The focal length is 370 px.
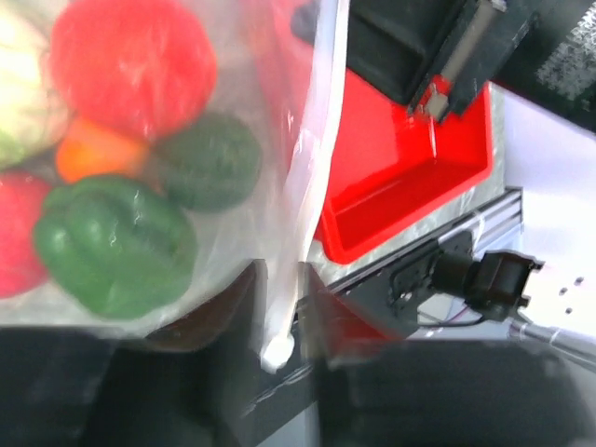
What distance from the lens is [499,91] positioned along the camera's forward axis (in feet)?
2.009

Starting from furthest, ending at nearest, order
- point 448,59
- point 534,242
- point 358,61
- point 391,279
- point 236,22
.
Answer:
point 534,242 > point 391,279 > point 236,22 > point 358,61 > point 448,59

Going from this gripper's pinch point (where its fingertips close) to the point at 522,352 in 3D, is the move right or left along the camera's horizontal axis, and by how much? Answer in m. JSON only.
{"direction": "right", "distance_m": 0.026}

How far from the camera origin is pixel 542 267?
1.398 ft

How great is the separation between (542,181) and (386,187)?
39.8 cm

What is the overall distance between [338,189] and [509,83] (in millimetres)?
273

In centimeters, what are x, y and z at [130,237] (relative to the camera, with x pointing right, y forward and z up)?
(-9.4, 20.7, -0.6)

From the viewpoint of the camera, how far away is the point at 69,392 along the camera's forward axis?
0.030 meters

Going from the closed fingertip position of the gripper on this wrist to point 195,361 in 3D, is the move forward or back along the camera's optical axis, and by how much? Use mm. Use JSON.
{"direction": "back", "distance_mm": 103}

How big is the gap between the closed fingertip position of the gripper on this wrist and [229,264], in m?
0.219

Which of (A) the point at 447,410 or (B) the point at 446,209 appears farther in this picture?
(B) the point at 446,209

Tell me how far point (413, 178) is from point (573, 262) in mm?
431

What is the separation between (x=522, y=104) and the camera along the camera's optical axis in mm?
644

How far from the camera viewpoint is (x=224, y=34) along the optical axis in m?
0.307

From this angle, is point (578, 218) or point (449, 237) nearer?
point (449, 237)

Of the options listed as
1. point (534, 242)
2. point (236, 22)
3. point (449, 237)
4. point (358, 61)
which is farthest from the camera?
point (534, 242)

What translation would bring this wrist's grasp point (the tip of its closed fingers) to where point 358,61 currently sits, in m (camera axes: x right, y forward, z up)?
(0.036, 0.026, 0.097)

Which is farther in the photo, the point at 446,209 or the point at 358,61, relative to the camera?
the point at 446,209

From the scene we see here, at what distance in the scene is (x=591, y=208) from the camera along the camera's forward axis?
24.45 inches

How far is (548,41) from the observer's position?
13.4cm

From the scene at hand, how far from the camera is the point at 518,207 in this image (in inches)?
27.84

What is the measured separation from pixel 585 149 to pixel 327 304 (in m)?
0.702

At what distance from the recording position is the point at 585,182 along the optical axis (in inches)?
24.21

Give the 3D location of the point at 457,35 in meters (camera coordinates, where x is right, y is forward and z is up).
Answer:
(0.063, 0.141, 0.074)

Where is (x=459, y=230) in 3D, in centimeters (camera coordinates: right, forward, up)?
(26.2, 58.4, -0.7)

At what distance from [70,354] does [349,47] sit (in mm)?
180

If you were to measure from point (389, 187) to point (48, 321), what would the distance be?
0.383 meters
